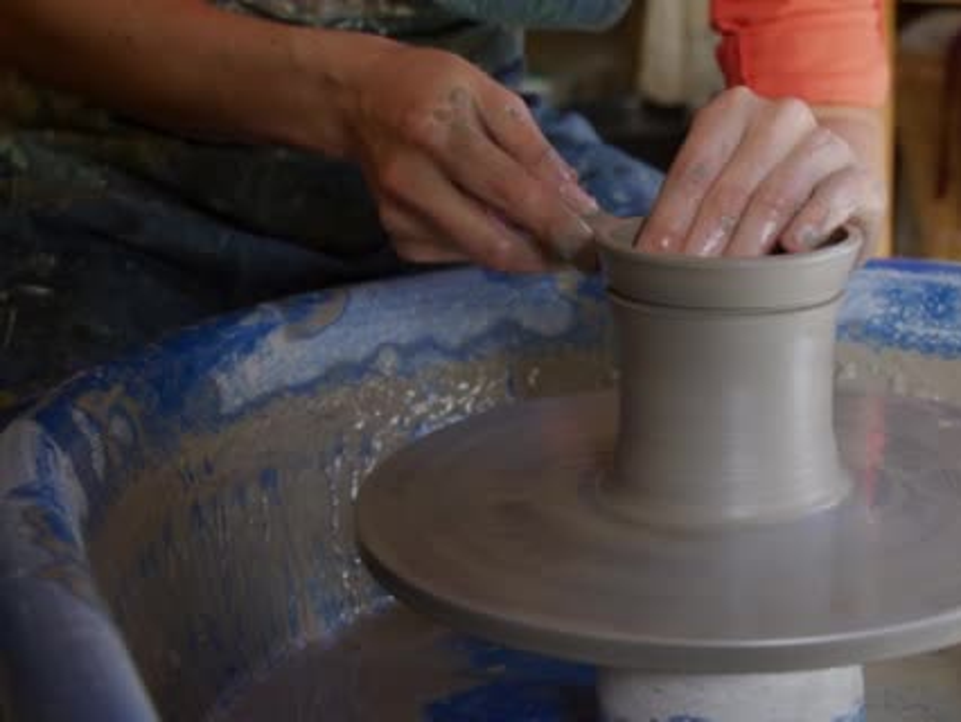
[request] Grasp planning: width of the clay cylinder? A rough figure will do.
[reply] 0.10 metres
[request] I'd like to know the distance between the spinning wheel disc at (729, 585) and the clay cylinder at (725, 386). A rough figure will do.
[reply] 0.08 metres
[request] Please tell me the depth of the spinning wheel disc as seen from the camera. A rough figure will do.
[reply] 0.92 metres
